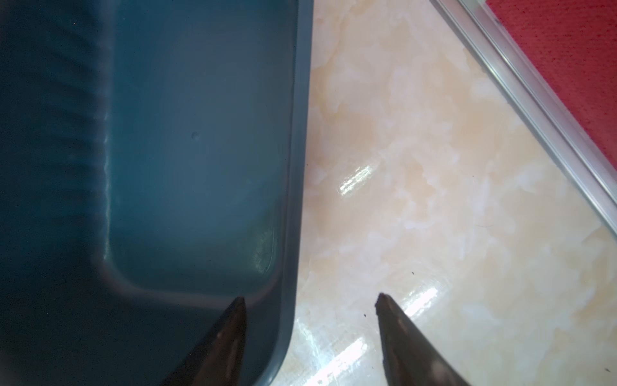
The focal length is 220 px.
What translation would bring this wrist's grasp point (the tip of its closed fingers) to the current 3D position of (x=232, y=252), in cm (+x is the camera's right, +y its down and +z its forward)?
(-5.4, -0.6, 5.5)

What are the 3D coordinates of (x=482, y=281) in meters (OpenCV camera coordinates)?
(0.115, 0.061, 0.145)

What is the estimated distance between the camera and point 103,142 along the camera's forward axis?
150 mm

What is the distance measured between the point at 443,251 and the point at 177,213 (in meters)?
0.185

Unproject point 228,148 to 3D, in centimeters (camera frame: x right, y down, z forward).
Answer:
(-5.7, -2.3, 14.9)

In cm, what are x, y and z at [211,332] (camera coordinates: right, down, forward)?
(-3.3, 4.6, 7.1)

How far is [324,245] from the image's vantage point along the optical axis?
15.1 centimetres

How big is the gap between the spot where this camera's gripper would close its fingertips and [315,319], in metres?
0.069

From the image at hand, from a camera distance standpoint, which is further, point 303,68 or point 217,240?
point 217,240

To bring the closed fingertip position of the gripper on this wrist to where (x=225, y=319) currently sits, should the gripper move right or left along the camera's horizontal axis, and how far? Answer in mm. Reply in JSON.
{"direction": "left", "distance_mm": 29}

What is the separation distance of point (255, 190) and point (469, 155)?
0.146 meters

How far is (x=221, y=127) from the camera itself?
14.9 centimetres

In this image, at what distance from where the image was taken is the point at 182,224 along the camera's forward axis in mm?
151

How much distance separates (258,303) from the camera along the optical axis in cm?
14.5

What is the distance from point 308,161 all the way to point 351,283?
84 mm

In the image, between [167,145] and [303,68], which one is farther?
[167,145]

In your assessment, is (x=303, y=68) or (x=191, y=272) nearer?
(x=303, y=68)

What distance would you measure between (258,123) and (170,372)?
0.137 m

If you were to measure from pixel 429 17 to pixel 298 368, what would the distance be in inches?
9.57

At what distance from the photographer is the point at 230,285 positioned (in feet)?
0.491

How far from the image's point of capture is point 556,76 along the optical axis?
0.162 meters

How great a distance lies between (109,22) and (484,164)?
273mm

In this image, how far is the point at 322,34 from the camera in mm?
149

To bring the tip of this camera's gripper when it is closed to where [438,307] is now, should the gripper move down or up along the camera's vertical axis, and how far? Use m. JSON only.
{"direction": "down", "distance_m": 0.028}

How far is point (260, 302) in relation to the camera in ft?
0.476
